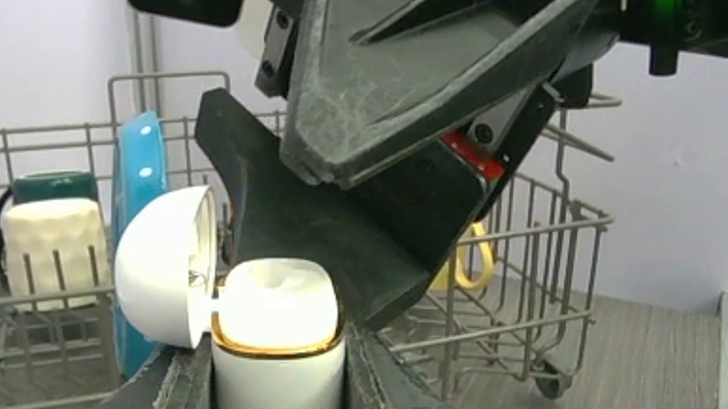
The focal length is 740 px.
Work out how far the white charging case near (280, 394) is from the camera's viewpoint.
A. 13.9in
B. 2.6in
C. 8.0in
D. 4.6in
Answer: D. 4.6in
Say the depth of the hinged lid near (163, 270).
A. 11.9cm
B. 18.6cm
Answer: A. 11.9cm
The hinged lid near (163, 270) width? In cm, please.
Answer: 1.8cm
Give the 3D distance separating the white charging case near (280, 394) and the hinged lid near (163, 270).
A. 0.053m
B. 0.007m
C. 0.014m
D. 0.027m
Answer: D. 0.027m
